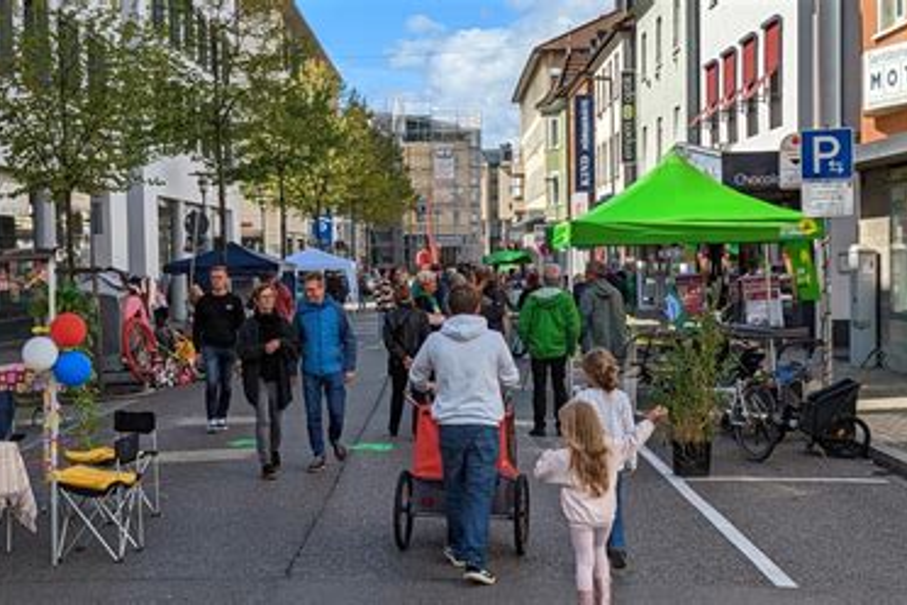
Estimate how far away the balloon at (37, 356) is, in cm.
797.7
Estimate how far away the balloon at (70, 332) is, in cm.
837.5
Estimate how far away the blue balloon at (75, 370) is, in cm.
820.3
